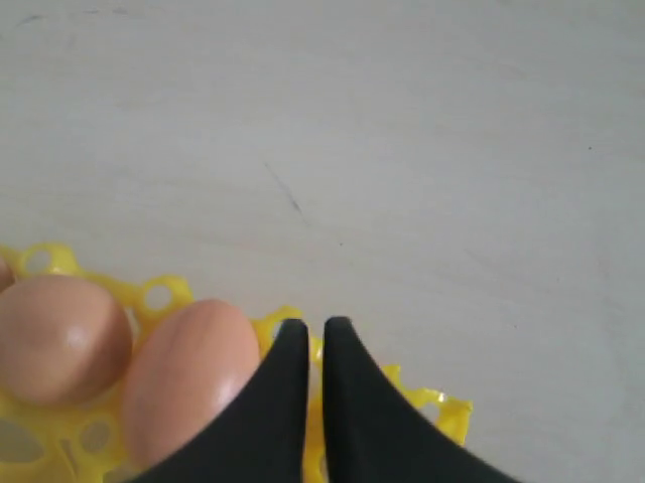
**What depth would a depth sensor at the camera report for the spot at <494, 56>? Roughly is fine.**
Roughly 12 inches

**What depth would a depth sensor at the camera report for the spot at <80, 41>? Roughly is fine.**
Roughly 11 inches

**What depth would a depth sensor at the camera report for the spot at <350, 246>? Roughly is fine.**
Roughly 10 inches

